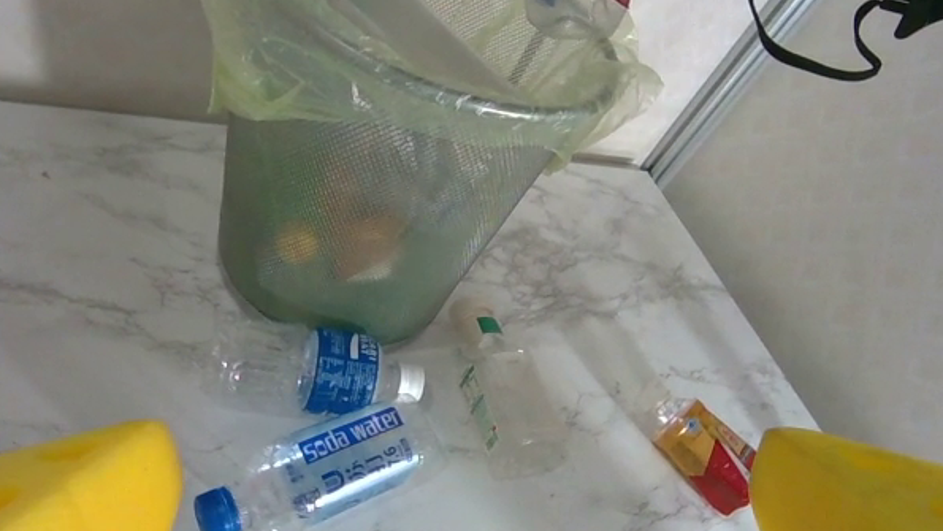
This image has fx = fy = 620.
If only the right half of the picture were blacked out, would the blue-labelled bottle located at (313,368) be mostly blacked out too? No.
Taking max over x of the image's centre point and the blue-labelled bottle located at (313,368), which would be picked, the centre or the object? The centre.
